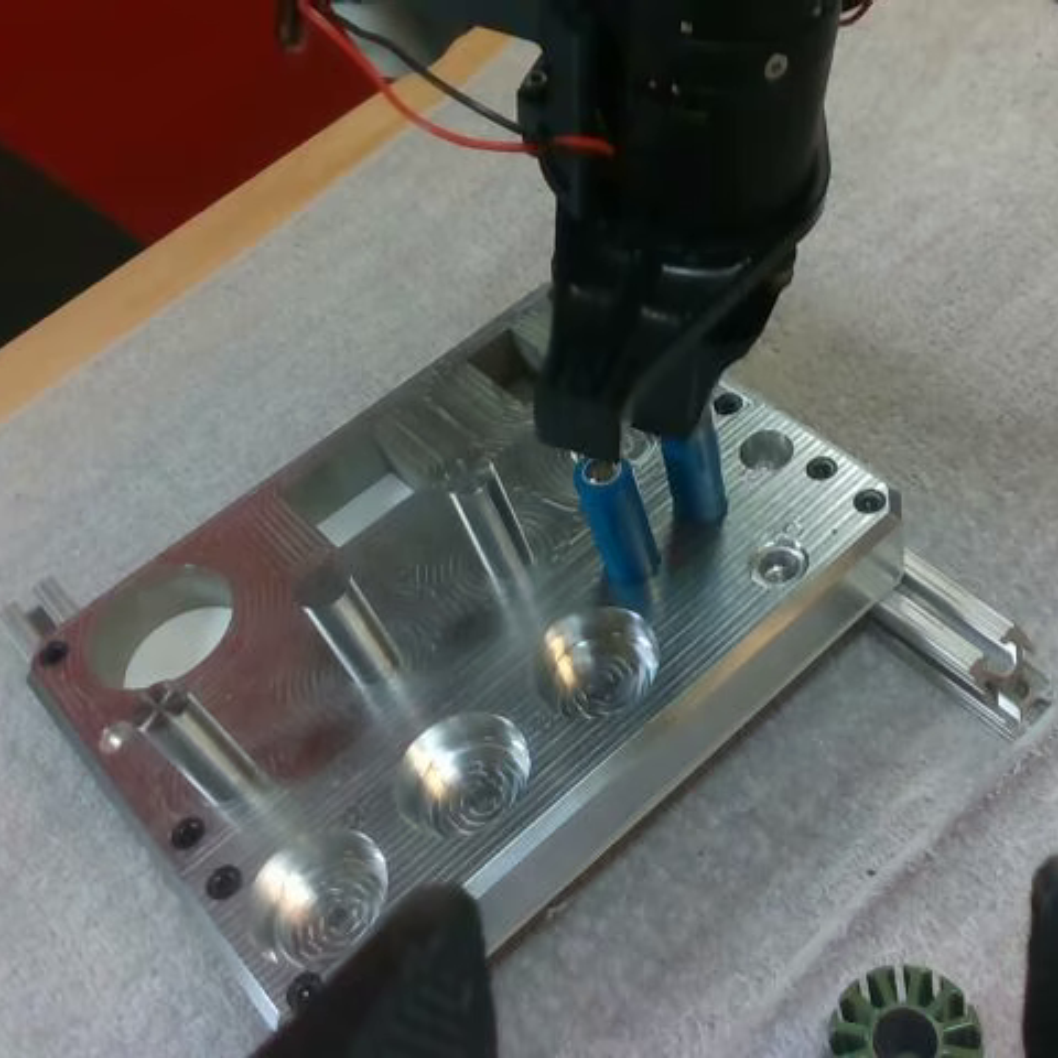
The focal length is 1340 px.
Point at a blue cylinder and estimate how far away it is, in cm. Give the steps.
Position in the image: (607, 490)
Endpoints: (589, 528), (644, 510)
Size in the image = sqrt((644 - 589)**2 + (528 - 510)**2) = 58 px
True size ~ 1.7 cm
Distance from the camera = focal length * true size / size in the image = 1340 * 1.7 / 58 = 39.3 cm
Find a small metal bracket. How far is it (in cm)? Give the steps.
Position in the image: (970, 644)
Endpoints: (901, 580), (1040, 713)
Size in the image = sqrt((1040 - 901)**2 + (713 - 580)**2) = 192 px
True size ~ 6.3 cm
Distance from the camera = focal length * true size / size in the image = 1340 * 6.3 / 192 = 44.0 cm
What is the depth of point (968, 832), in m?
0.416
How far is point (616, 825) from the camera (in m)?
0.407
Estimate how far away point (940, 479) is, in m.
0.501
